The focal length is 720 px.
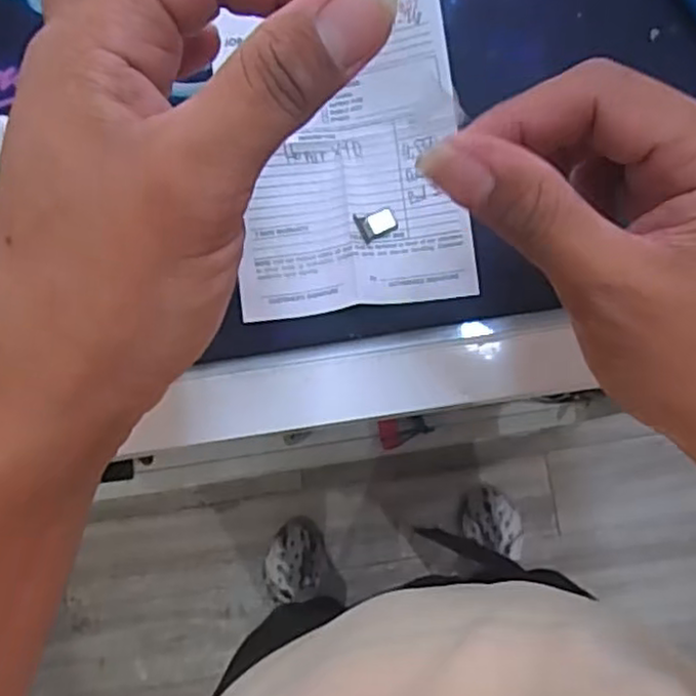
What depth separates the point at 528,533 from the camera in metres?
1.337

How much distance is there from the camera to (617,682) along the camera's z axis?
284mm

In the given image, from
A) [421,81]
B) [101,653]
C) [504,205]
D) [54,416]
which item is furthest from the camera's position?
[101,653]

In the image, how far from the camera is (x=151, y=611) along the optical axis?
1341mm

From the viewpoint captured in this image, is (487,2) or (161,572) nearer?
(487,2)

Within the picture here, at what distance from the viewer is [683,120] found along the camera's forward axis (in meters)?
0.192

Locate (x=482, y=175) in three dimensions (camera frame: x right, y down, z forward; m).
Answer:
(0.036, -0.046, 0.195)

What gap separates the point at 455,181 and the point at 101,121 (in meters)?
0.090

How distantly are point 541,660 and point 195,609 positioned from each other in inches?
45.75

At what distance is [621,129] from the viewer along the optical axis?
0.195 metres

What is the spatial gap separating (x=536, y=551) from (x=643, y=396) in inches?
47.55

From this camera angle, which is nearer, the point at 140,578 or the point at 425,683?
the point at 425,683

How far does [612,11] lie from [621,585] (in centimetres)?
115.4

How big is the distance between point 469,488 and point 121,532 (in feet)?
2.148

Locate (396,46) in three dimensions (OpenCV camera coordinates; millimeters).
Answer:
(21, -130, 312)

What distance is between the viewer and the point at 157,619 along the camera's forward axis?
133.8 centimetres

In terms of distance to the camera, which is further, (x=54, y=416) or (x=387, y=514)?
(x=387, y=514)

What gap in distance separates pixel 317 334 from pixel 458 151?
139 mm

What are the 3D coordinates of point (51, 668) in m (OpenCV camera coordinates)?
(-0.531, 0.575, 1.303)

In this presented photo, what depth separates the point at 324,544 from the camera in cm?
132.0

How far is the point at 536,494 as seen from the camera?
1.334m

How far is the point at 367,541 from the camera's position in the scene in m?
1.324

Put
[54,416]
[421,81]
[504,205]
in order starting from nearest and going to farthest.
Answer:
[54,416] < [504,205] < [421,81]
